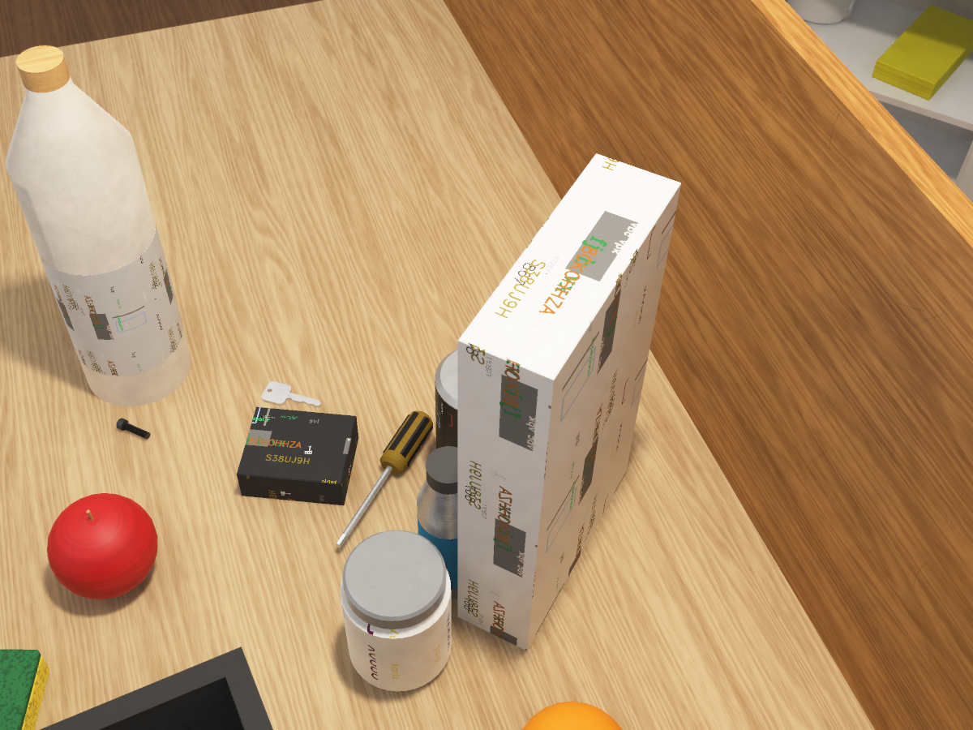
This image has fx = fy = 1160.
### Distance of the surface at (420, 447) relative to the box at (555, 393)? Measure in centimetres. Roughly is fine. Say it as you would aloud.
thirty-four centimetres

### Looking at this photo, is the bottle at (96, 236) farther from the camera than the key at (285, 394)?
no

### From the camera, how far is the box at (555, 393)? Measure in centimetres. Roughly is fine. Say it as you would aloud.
sixty-one centimetres

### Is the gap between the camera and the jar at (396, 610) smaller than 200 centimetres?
yes

